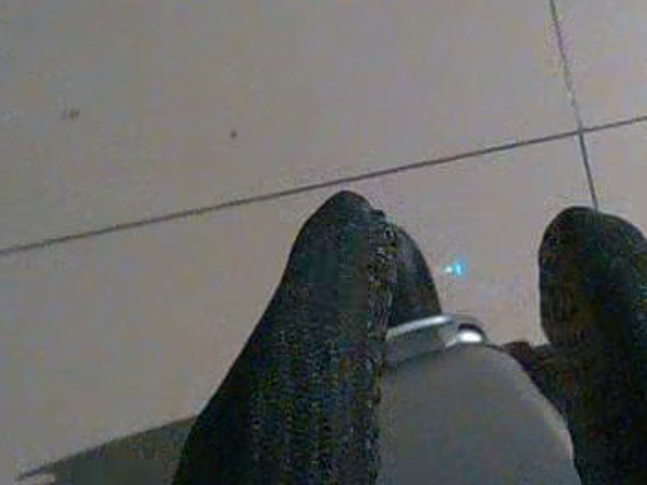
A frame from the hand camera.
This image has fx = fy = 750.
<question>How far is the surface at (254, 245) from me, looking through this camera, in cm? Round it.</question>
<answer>60 centimeters.</answer>
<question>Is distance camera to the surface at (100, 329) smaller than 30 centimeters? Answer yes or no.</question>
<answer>No.</answer>
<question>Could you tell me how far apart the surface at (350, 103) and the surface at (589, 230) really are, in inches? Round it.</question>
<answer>20 inches.</answer>
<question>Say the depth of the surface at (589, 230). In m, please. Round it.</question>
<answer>0.09 meters.</answer>
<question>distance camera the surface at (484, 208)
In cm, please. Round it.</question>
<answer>59 centimeters.</answer>
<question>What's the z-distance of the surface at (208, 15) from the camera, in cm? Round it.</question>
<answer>59 centimeters.</answer>
